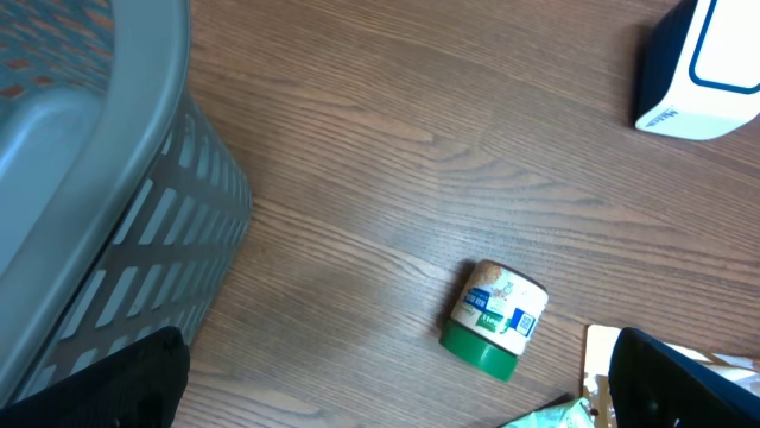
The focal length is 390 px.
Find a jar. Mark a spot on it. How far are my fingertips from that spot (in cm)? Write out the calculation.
Where the fingertips would meet: at (377, 351), depth ~ 9.5 cm
Jar: at (492, 322), depth ~ 30.7 cm
Forward = object depth - fingertip depth = 30.7 - 9.5 = 21.2 cm
Right of the fingertips ~ 8.9 cm
Down from the fingertips ~ 5.2 cm
Straight-line distance = sqrt(forward**2 + right**2 + down**2) = sqrt(21.2**2 + 8.9**2 + 5.2**2) = 23.6 cm
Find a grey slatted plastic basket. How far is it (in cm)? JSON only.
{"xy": [125, 195], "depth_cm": 9.9}
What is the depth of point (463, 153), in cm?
38.9
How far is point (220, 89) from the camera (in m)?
0.38
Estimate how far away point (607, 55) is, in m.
0.41
